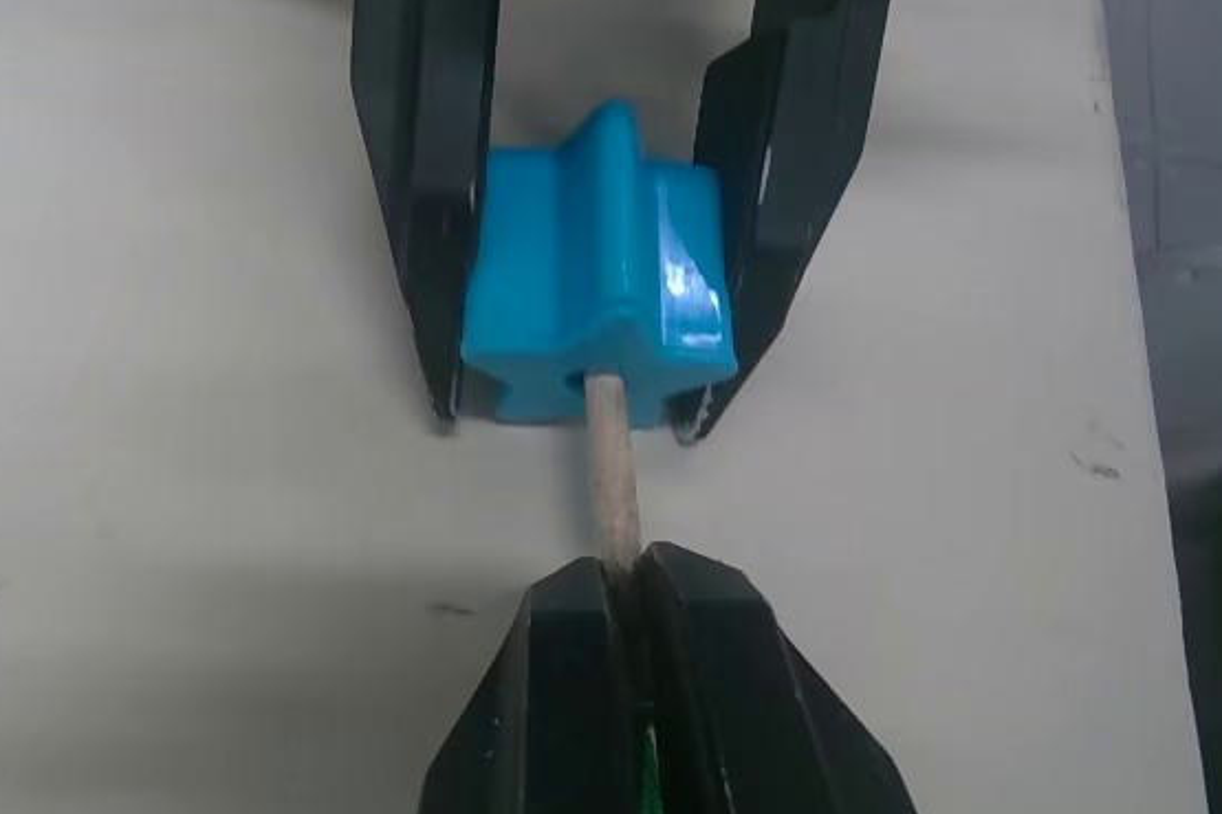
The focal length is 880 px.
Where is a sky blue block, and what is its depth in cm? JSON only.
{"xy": [599, 271], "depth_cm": 9.7}
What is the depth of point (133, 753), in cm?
10.8
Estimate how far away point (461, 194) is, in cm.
9.8
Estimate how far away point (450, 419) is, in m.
0.114
